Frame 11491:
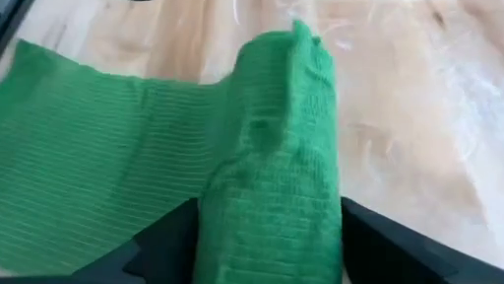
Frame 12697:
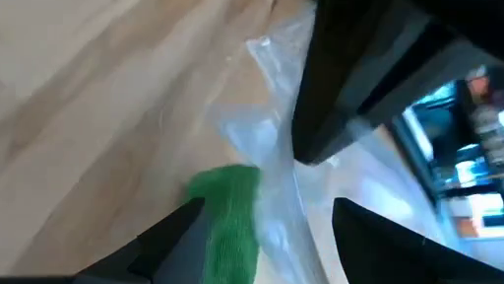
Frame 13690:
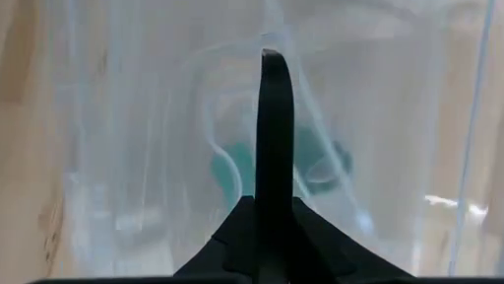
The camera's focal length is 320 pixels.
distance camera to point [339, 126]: 0.341 meters
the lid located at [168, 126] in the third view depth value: 0.334 meters
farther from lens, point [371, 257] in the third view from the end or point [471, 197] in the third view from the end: point [471, 197] in the third view from the end
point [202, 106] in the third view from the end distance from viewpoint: 0.147 meters
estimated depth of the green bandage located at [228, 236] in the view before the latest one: 0.179 meters
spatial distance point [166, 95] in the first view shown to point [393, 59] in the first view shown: 0.106 meters
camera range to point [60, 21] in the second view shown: 0.177 meters
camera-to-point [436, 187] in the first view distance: 0.113 meters
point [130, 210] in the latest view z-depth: 0.328 meters
